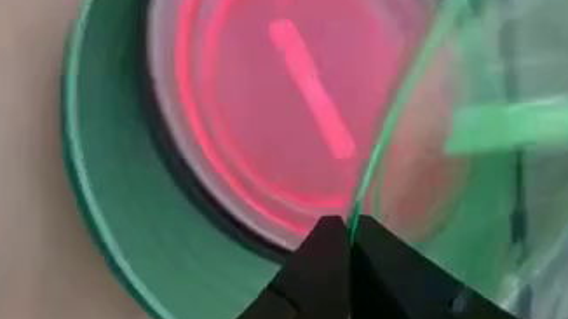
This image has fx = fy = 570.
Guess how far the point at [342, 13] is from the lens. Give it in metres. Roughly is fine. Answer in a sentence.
That's 0.29 metres.
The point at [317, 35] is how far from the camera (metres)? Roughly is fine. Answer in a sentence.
The point at [317, 35] sits about 0.29 metres away.
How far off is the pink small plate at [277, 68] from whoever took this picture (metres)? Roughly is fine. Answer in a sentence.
I'd estimate 0.27 metres.
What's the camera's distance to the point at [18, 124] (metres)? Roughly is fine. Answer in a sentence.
The camera is 0.25 metres from the point at [18, 124].
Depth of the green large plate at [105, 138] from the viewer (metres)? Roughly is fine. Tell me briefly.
0.22 metres from the camera.
